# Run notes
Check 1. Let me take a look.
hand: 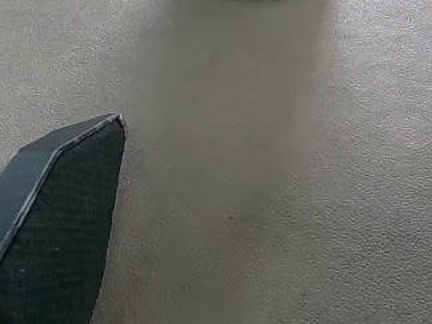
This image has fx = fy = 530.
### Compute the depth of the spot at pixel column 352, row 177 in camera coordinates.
It's roughly 0.100 meters from the lens.

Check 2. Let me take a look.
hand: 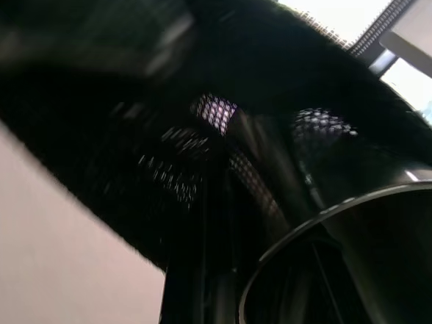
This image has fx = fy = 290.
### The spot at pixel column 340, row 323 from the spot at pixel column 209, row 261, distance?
0.028 meters

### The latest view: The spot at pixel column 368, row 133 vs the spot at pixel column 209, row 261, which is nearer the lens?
It looks like the spot at pixel column 209, row 261 is nearer.

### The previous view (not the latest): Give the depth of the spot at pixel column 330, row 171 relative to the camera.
About 0.101 meters from the camera.

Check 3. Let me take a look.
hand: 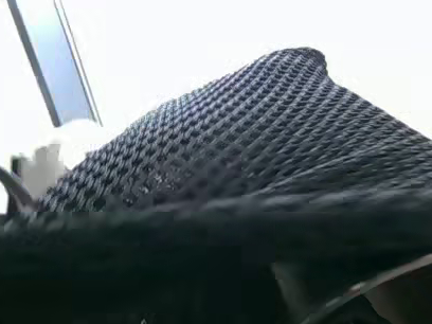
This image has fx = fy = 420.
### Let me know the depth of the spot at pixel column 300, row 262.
Roughly 0.071 meters from the viewpoint.

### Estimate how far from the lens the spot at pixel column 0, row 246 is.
About 0.056 meters.

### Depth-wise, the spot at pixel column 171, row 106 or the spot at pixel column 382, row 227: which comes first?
Should be the spot at pixel column 382, row 227.

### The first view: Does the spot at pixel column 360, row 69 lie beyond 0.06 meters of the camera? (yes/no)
yes

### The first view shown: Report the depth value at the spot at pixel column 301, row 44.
It's about 0.123 meters away.

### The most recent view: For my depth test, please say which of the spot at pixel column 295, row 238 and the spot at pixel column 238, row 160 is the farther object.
That would be the spot at pixel column 238, row 160.

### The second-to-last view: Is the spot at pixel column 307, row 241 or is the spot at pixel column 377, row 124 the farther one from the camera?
I think the spot at pixel column 377, row 124.

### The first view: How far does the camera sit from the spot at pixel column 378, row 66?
Around 0.116 meters.

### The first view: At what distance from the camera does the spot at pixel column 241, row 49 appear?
Somewhere near 0.124 meters.

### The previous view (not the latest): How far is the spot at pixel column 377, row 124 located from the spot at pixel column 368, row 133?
Estimated: 0.004 meters.

